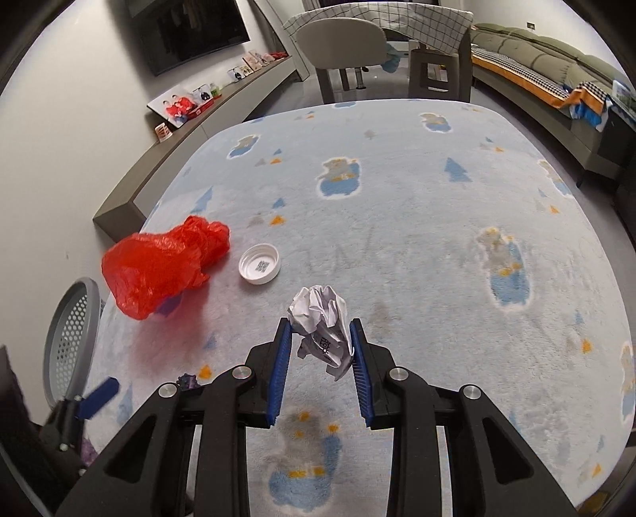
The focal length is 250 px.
<question>Distance of point [193, 127] from camera < 380 millimeters? (yes/no)</question>
<answer>no</answer>
<question>Which object, point [473, 121] or point [231, 82], has more distance to the camera?</question>
<answer>point [231, 82]</answer>
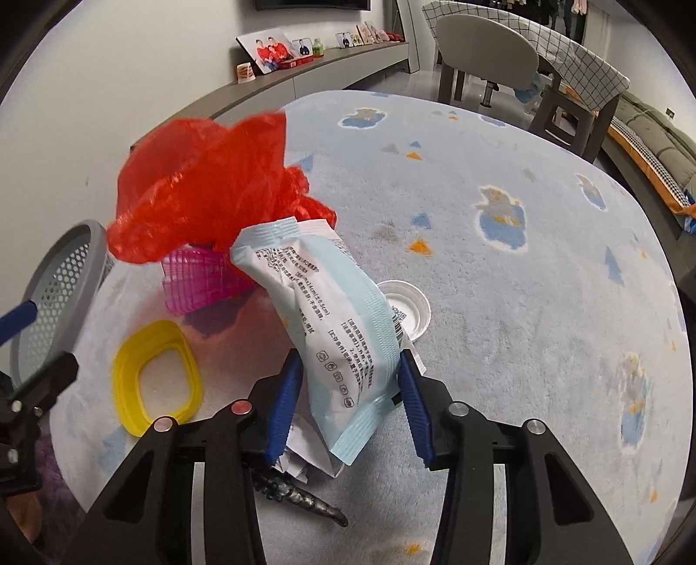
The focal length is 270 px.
<question>Distance of point [289, 480] from camera < 200 millimeters? (yes/no)</question>
<answer>yes</answer>
<question>Which object, point [252, 111] or point [349, 296], has more distance to the camera?</question>
<answer>point [252, 111]</answer>
